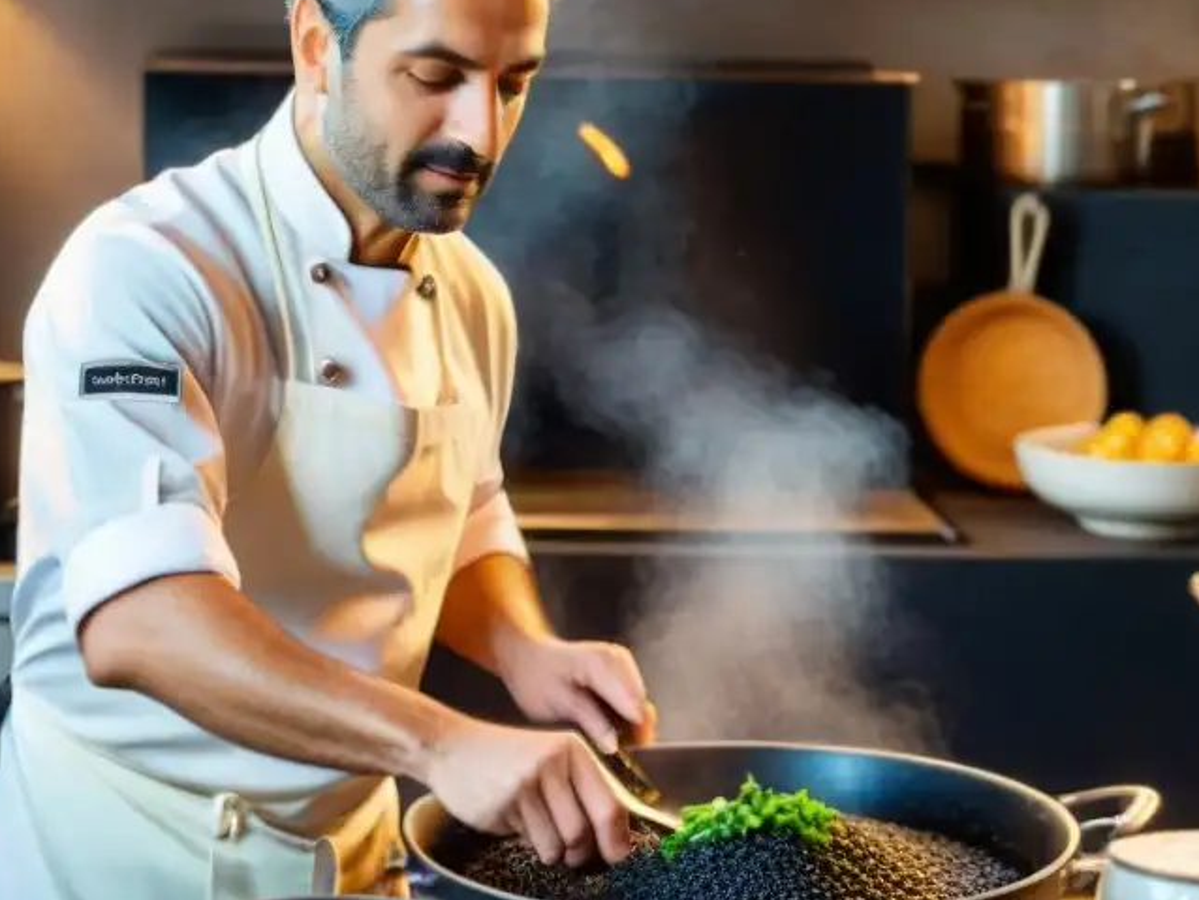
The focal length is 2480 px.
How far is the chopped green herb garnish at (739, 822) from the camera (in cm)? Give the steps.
Endpoints: (662, 838), (839, 824)
Actual size ~ 11.4 cm
Size in pixels = sqrt((839 - 662)**2 + (838 - 824)**2) = 178 px
Depth = focal length * actual size / size in pixels = 2480 * 11.4 / 178 = 158.8 cm
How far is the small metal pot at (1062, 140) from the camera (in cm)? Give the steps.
Endpoints: (959, 133), (1192, 133)
Actual size ~ 35.3 cm
Size in pixels = 1192 - 959 = 233 px
Depth = focal length * actual size / size in pixels = 2480 * 35.3 / 233 = 375.7 cm
